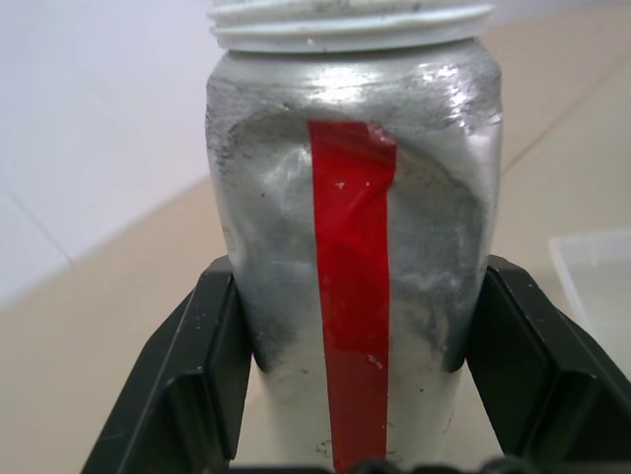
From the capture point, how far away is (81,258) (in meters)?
0.501

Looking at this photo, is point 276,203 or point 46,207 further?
point 46,207

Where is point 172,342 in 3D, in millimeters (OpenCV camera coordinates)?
(-24, 17, 64)

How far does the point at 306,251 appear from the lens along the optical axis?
0.207 ft

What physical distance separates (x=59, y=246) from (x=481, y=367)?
58.8cm

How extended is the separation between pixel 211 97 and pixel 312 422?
2.68 inches

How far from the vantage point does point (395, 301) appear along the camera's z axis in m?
0.065

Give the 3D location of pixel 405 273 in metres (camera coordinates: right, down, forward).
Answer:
(0.015, 0.006, 0.063)

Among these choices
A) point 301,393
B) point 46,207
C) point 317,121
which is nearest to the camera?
point 317,121

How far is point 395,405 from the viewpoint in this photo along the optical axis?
0.079m

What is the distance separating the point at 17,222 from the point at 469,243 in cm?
59.0

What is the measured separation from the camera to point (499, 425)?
0.075 metres

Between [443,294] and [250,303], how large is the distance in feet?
0.114

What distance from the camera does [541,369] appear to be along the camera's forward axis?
61mm

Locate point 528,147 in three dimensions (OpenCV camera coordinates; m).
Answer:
(0.182, -0.078, 0.329)

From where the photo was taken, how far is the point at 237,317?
7.5cm

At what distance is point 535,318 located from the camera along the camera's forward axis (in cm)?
6.6

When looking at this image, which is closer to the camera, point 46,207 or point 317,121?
point 317,121

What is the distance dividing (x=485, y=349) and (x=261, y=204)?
0.053 meters

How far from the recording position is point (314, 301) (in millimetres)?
67

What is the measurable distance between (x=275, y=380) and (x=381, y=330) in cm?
2.9

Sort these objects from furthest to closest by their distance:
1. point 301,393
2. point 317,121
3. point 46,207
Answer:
point 46,207, point 301,393, point 317,121

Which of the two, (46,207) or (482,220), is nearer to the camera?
(482,220)
